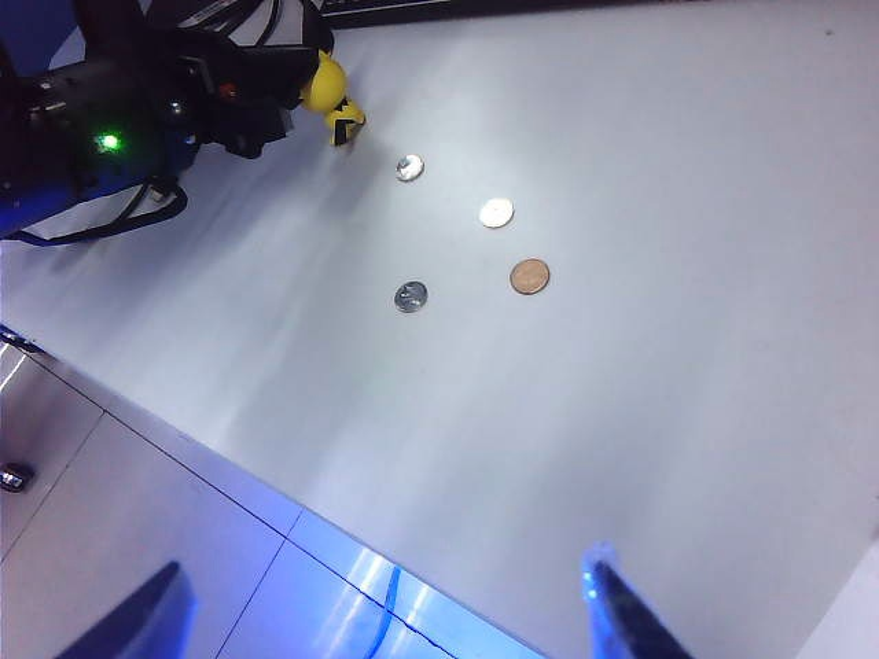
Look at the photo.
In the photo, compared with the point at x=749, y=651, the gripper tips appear higher.
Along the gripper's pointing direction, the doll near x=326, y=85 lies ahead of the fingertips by 0.330 m.
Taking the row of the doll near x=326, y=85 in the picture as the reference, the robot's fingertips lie below it.
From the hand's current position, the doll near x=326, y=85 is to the left.
